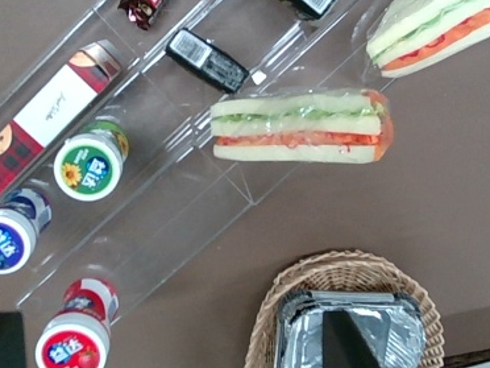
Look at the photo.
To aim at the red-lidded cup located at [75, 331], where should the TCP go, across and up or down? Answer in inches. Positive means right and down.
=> [-3.7, 4.9]
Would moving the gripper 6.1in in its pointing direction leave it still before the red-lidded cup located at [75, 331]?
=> yes
